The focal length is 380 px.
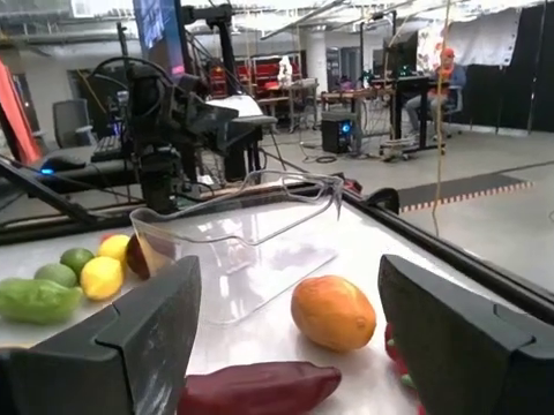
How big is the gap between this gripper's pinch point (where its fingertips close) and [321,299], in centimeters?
23.9

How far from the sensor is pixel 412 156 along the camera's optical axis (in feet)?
15.955

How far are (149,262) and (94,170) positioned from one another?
703mm

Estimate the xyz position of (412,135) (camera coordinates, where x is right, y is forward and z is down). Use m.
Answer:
(1.866, 5.347, -0.996)

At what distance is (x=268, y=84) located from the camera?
217.97 inches

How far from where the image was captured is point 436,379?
81mm

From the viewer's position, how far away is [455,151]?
4.961 meters

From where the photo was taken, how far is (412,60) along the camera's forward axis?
475.9 centimetres

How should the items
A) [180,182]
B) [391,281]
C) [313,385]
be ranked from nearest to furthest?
[391,281] → [313,385] → [180,182]

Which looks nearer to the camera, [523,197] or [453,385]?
[453,385]

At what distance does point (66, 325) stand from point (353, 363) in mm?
311

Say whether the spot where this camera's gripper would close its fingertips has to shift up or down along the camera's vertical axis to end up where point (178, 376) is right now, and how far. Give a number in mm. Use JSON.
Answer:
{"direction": "down", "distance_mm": 20}

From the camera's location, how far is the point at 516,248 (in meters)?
2.396

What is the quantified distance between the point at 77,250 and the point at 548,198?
365.2 centimetres

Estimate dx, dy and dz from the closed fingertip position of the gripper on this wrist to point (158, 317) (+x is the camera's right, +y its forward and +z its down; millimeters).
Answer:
(-27, -37, 2)

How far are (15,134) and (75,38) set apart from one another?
65.53 inches

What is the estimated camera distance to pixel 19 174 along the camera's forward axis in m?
0.645

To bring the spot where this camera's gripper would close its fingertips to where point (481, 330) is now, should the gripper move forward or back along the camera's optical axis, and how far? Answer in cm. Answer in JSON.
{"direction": "back", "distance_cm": 4.2}

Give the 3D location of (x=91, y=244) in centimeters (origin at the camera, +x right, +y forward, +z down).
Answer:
(-31.7, 62.6, 6.4)

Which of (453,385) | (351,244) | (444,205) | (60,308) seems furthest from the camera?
(444,205)

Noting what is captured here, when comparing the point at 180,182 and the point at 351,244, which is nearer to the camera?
the point at 351,244

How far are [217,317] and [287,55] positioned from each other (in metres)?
5.542

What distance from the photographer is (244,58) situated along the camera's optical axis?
5.389 metres

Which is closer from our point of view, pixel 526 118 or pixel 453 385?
pixel 453 385

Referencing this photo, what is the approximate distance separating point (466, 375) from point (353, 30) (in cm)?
607.4

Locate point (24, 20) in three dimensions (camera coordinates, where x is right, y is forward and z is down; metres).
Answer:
(-3.146, 4.506, -2.342)

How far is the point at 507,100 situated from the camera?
544.4 centimetres
